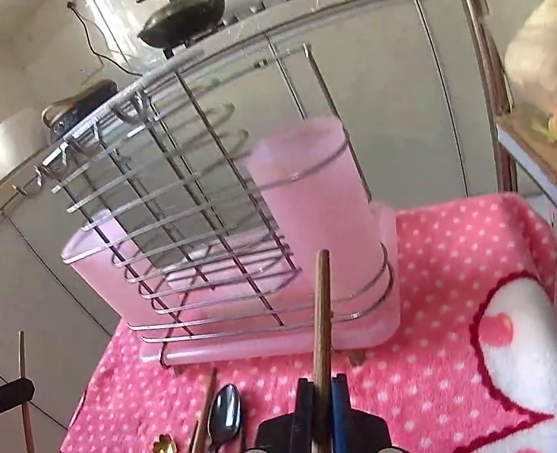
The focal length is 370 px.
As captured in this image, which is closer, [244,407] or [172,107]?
[244,407]

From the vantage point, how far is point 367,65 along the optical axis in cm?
88.8

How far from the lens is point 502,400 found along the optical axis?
181 millimetres

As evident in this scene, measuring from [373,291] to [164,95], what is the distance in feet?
3.159

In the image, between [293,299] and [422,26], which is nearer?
[293,299]

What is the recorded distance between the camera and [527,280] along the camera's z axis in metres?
0.233

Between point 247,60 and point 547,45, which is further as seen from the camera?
point 247,60

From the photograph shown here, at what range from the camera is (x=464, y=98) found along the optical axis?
881 millimetres

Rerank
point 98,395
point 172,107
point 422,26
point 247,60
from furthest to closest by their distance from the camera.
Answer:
point 172,107, point 247,60, point 422,26, point 98,395

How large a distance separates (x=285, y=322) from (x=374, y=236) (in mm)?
101

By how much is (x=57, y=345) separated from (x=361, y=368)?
3.204ft

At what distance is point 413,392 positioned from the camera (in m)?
0.221

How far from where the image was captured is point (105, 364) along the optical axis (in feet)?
1.334

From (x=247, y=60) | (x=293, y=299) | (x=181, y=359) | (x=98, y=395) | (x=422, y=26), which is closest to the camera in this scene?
(x=293, y=299)

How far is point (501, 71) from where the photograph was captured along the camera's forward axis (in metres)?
0.425

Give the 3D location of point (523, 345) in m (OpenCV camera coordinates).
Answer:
(0.168, 0.076, 0.200)

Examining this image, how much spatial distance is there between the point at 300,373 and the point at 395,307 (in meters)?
0.097

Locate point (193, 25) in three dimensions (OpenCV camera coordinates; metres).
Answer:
(-0.302, -0.697, 1.101)

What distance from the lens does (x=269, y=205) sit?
0.219 m

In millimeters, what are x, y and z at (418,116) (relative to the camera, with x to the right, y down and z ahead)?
(379, -320, 942)

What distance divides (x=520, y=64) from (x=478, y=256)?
0.235 meters

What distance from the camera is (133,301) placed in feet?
1.056

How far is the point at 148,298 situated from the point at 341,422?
277 millimetres
